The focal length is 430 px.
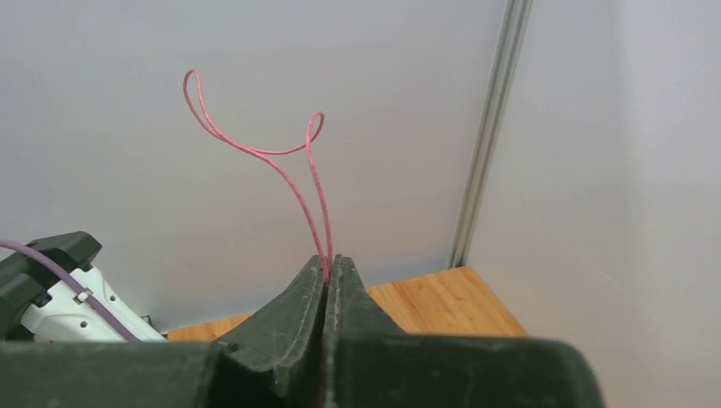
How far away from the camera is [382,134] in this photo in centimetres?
83.7

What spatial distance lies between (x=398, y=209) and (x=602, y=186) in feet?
1.30

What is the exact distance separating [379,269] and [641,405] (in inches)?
21.71

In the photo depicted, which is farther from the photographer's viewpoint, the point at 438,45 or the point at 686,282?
the point at 438,45

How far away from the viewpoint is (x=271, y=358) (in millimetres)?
64

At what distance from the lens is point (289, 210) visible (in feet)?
2.79

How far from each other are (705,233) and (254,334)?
0.66m

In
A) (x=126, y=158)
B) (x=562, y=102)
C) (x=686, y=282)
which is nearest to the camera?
(x=686, y=282)

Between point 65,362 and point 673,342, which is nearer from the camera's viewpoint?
point 65,362

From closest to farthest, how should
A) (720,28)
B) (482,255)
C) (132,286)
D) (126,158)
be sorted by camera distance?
1. (720,28)
2. (126,158)
3. (132,286)
4. (482,255)

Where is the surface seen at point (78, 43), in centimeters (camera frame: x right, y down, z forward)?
(-39.2, -22.3, 58.2)

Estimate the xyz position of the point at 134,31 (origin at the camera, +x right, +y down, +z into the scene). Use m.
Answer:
(-0.321, -0.245, 0.599)

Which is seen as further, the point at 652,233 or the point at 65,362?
the point at 652,233

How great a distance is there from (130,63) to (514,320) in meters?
0.86

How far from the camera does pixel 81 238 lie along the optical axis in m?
0.39

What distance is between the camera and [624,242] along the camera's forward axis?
66.6 centimetres

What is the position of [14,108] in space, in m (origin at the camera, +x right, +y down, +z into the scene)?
(-0.495, -0.137, 0.593)

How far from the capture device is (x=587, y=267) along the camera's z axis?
73.5 centimetres

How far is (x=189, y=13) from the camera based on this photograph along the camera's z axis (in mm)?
613

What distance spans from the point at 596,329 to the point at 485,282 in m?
0.30

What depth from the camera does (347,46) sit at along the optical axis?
28.47 inches

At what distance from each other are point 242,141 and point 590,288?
64.4 centimetres

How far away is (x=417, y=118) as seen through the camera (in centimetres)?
84.5
